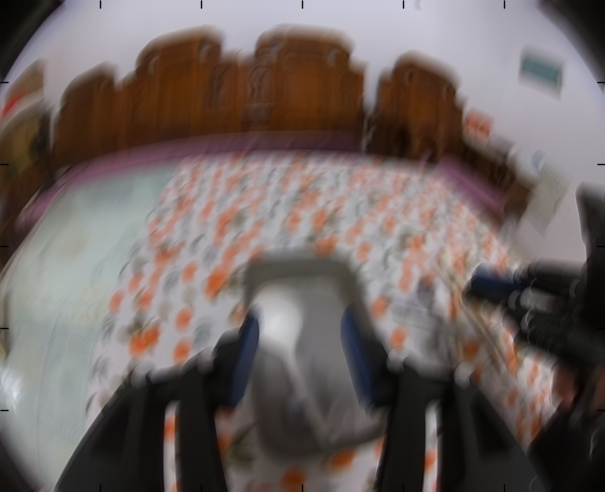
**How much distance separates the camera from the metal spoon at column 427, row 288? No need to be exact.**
12 inches

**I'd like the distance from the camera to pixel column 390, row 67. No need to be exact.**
39 inches

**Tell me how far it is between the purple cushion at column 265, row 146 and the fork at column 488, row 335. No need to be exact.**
42 inches

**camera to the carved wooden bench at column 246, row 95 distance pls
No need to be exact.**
39 inches

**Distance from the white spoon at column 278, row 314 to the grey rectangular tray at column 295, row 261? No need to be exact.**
3 inches

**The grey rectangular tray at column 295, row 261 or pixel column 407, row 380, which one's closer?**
Pixel column 407, row 380

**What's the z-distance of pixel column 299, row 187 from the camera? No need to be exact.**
19 inches

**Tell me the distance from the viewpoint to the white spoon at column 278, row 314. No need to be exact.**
9 inches

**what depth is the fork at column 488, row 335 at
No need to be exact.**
10 inches

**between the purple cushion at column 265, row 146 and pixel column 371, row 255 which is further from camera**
The purple cushion at column 265, row 146

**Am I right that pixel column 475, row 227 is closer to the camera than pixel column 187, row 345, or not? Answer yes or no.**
No

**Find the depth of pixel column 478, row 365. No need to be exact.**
9 inches

